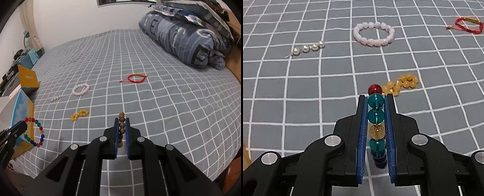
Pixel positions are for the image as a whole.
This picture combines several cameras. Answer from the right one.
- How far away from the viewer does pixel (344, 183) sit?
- 69 millimetres
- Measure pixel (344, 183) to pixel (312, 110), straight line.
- 206 millimetres
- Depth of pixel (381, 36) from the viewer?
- 349 millimetres
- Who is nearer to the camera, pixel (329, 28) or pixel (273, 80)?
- Pixel (273, 80)
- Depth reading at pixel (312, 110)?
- 266 millimetres
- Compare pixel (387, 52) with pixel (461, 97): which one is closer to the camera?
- Pixel (461, 97)
